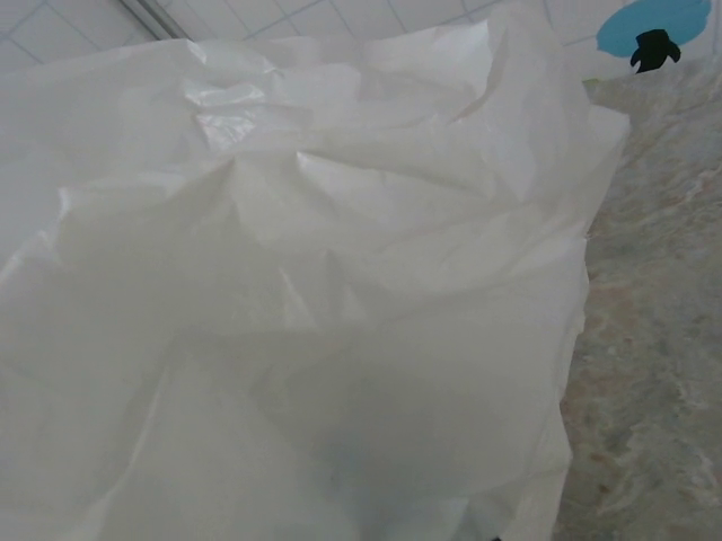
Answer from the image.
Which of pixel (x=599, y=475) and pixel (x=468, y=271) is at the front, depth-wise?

pixel (x=468, y=271)

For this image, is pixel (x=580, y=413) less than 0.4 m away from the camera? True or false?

true

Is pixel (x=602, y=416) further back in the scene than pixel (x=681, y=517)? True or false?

true

